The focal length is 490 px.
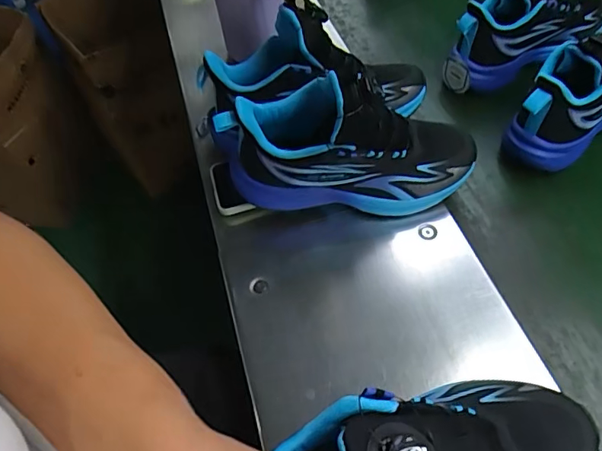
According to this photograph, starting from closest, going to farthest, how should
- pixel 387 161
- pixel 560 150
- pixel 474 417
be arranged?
pixel 474 417 → pixel 387 161 → pixel 560 150

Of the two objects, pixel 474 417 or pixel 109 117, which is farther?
pixel 109 117

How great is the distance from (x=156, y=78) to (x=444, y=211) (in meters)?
0.850

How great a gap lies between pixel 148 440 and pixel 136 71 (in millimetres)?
1070

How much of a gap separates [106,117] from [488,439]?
120.5cm

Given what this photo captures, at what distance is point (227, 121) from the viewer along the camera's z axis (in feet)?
1.416

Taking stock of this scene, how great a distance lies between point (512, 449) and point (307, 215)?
0.290 m

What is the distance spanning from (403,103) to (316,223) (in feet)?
0.549

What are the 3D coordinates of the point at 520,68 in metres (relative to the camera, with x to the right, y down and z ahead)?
(0.286, -0.205, 0.621)

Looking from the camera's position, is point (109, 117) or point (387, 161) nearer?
point (387, 161)

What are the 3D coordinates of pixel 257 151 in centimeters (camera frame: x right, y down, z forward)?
(-3.9, -6.8, 44.6)

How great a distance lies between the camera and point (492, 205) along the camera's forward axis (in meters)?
0.528

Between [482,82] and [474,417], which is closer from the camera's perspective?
[474,417]

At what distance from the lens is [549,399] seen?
1.135 ft

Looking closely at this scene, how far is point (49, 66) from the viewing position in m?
1.243

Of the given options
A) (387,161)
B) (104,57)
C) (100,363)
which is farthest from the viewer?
(104,57)

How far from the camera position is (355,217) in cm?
51.7

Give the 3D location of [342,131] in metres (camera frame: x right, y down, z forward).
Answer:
(0.036, -0.080, 0.413)

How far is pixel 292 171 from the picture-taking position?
45.5 centimetres

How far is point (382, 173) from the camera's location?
0.469 meters

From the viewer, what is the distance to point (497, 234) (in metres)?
0.504

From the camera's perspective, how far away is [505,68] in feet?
2.005

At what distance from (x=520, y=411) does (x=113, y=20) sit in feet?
3.662
